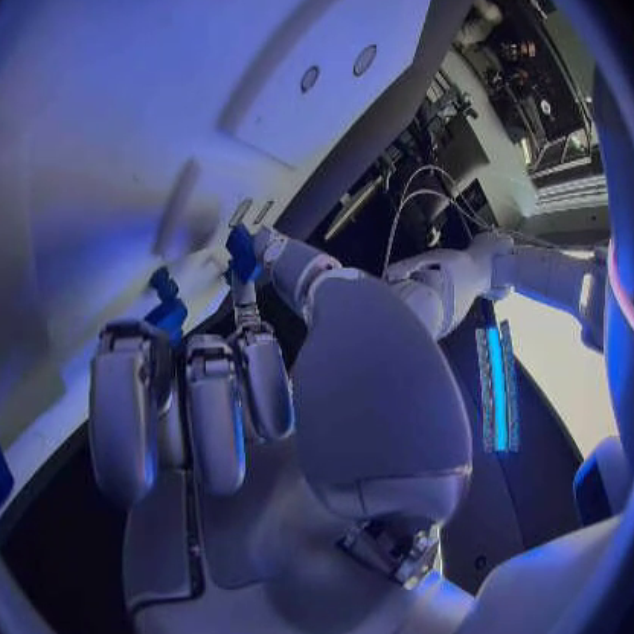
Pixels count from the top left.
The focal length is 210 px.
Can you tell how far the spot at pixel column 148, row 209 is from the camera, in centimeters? Maybe 6.3 cm.
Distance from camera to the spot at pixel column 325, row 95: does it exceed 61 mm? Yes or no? Yes.
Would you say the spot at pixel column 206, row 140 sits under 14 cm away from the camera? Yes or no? Yes.
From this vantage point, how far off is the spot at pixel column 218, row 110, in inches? 2.3 in, roughly.
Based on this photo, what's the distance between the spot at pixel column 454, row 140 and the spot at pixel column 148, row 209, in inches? Around 61.4 in, point to point.
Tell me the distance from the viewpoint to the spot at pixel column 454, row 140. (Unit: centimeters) 95.9 cm.
